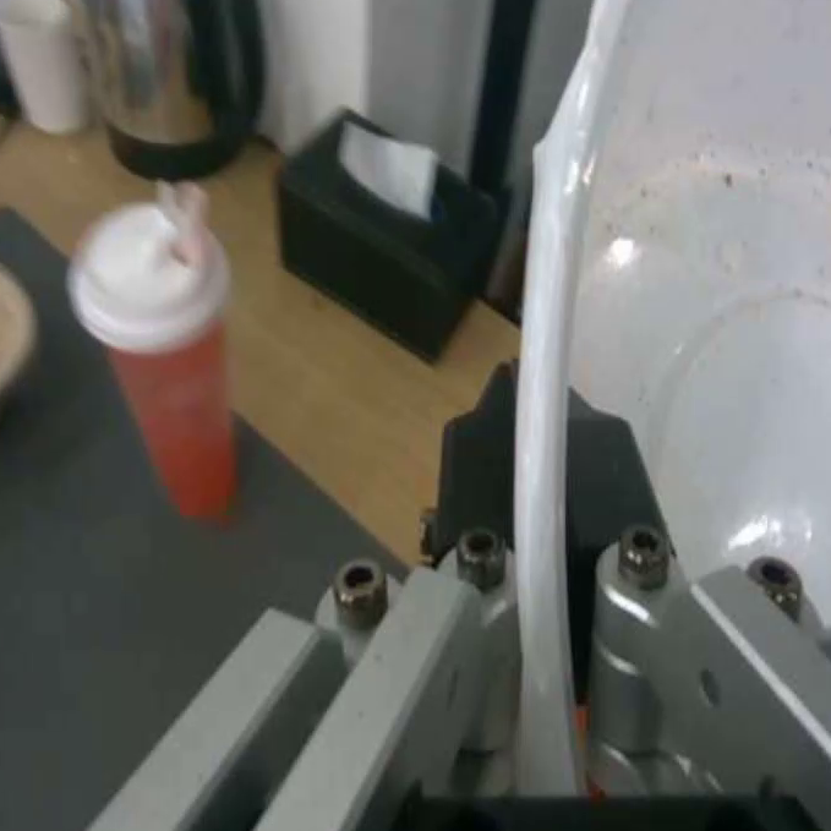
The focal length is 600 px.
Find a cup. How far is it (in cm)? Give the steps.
Position in the image: (31, 17)
Edge pixels: (8, 70), (78, 52)
Apparent span = √((78 − 8)² + (70 − 52)²) = 72 px
Physical span ≈ 7.8 cm
Distance from the camera = focal length × physical span / apparent span = 600 × 7.8 / 72 = 65.0 cm
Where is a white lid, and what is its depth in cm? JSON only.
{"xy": [145, 299], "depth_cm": 35.9}
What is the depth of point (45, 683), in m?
0.415
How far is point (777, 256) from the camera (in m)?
0.182
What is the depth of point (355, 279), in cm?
61.4
